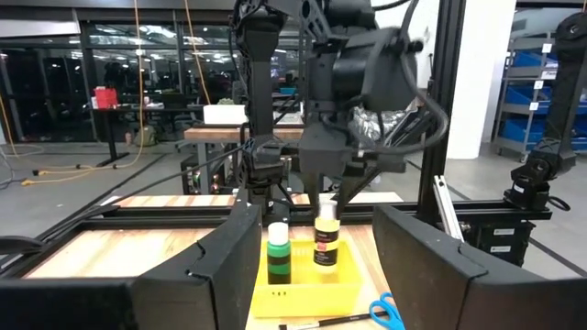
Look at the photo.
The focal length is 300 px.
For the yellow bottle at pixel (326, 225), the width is 1.2 in.
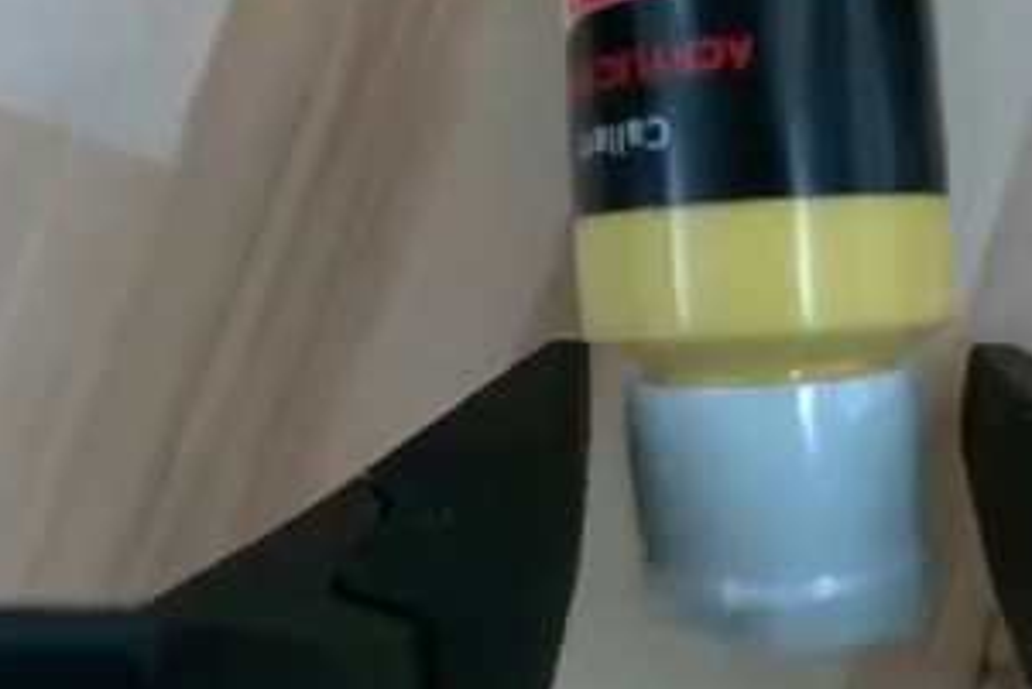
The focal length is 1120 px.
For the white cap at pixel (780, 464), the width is 1.0 in.
